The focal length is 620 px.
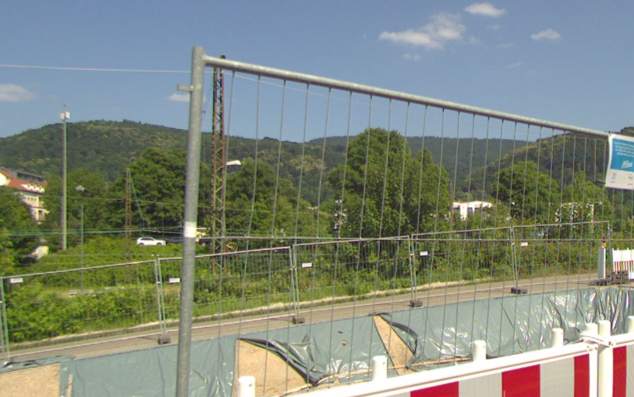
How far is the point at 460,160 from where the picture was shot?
2.81 metres

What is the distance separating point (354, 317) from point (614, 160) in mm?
13327

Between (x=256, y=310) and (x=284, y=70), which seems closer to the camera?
(x=284, y=70)

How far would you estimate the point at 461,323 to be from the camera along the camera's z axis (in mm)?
16174

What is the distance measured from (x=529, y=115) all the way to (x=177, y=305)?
63.4 feet

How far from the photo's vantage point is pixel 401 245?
75.6 ft

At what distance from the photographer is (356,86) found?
248 cm

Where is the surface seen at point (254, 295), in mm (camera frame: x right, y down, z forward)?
(-2178, 3314, 22232)

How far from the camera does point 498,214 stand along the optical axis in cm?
2487

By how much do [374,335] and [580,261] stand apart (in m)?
11.9

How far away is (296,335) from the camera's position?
603 inches

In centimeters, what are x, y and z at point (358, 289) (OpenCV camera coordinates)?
(148, 309, 2190)

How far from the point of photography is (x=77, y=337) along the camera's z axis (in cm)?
1861

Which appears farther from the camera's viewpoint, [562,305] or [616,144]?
[562,305]

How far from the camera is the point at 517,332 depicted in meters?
16.3

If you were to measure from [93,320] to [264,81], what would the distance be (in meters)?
20.2

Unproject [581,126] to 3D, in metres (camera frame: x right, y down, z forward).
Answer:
(1.45, -0.38, 3.27)

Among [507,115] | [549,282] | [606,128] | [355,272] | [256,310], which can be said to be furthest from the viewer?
[355,272]

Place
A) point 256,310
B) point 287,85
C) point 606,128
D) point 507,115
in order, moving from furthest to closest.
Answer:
point 256,310
point 606,128
point 507,115
point 287,85

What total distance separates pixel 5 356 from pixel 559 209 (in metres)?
21.7

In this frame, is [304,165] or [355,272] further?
[355,272]

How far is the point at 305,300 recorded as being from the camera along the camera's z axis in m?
21.5

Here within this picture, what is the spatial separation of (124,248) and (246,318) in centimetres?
6657
